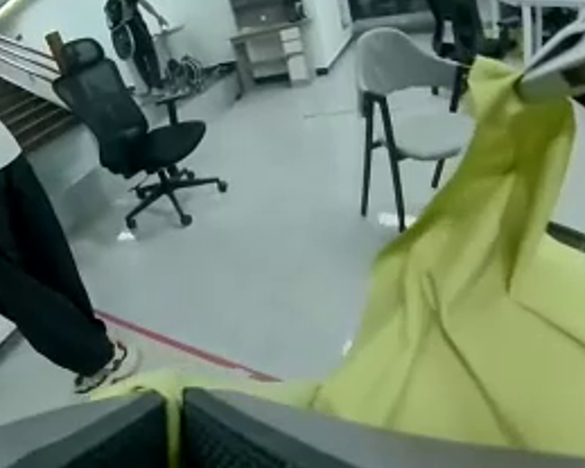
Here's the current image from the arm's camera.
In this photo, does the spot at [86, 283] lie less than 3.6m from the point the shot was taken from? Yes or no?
Yes
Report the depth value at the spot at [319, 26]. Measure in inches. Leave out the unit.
144.1
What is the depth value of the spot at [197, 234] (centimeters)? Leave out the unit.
176.5
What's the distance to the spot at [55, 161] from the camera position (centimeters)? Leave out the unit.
252.8
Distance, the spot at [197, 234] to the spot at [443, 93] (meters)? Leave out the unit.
2.408
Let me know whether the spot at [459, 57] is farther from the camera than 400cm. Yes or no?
No
